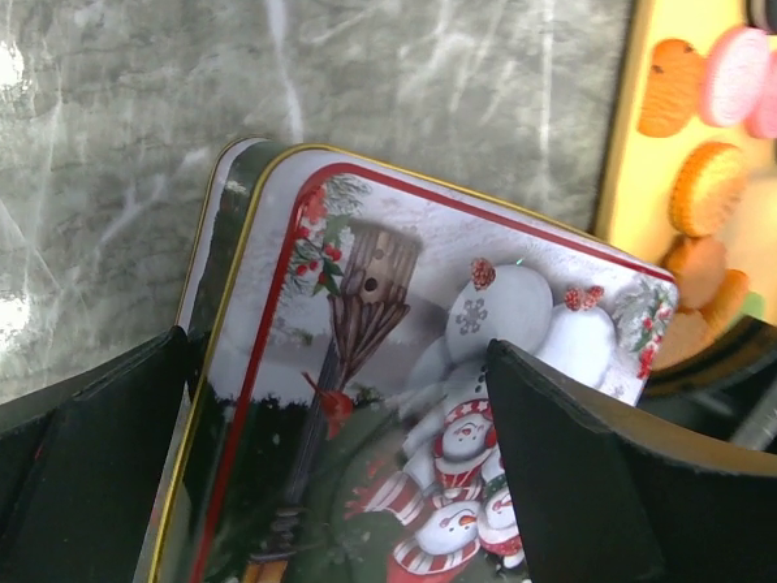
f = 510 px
Am I closer to the orange flower cookie at [712, 180] or to the tin at [339, 471]?
Answer: tin
The yellow tray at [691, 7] closer than 100 mm to the fingertips? Reply YES or NO.
Answer: NO
